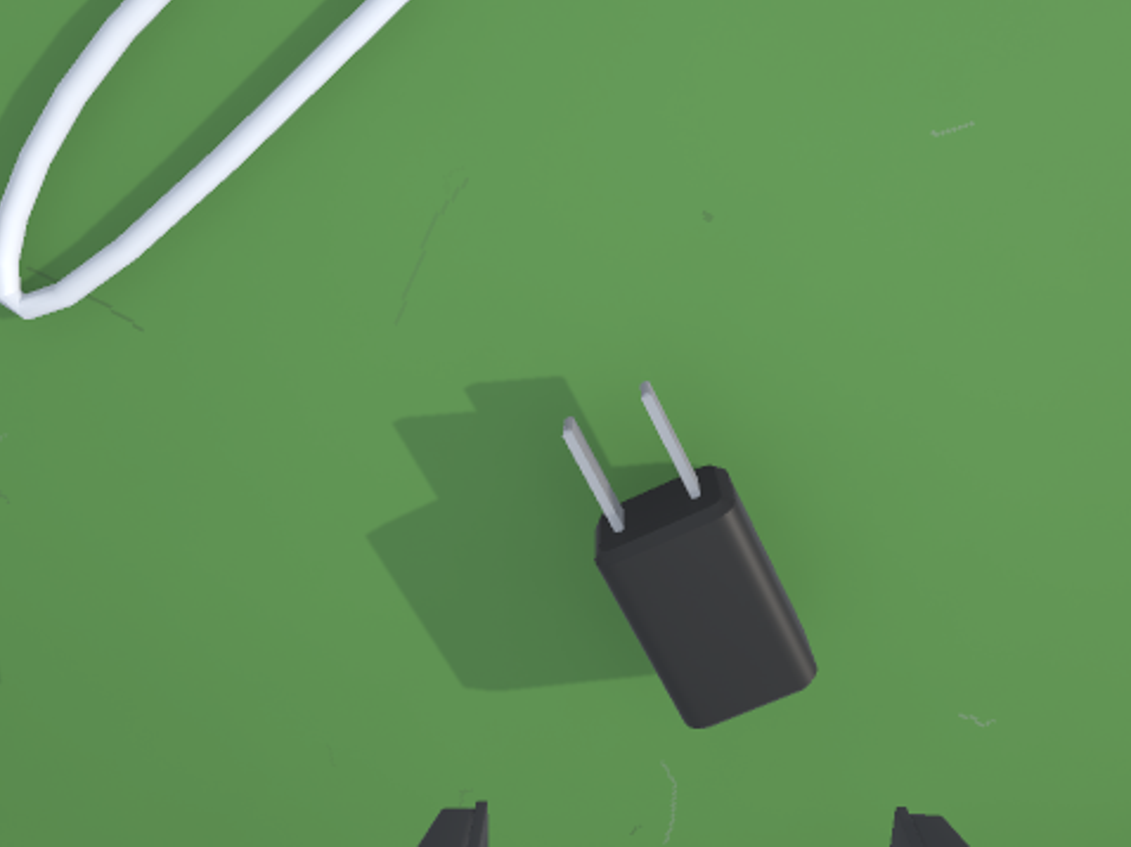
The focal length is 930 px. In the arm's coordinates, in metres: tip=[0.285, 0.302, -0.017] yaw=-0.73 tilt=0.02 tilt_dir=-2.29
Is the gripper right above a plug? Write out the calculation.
Plug: at (696, 585)
Where the gripper would land: (667, 634)
Error right in the image ≈ 0.004 m
Error up in the image ≈ 0.009 m
Image right, in the arm's axes = (cos(yaw), sin(yaw)) = (cos(-0.73), sin(-0.73)) = (0.745, -0.667)
Image up, in the arm's axes = (-sin(yaw), cos(yaw)) = (0.667, 0.745)
Move = error right × image right + error up × image up = 0.004 × (0.745, -0.667) + 0.009 × (0.667, 0.745) = (0.009, 0.004) m
New position = tip + move = (0.285, 0.302) + (0.009, 0.004) = (0.294, 0.306) m
Length of the move = √(0.009² + 0.004²) = 0.010 m
Lined up (within 0.02 m)? 0.010 < 0.02, so yes
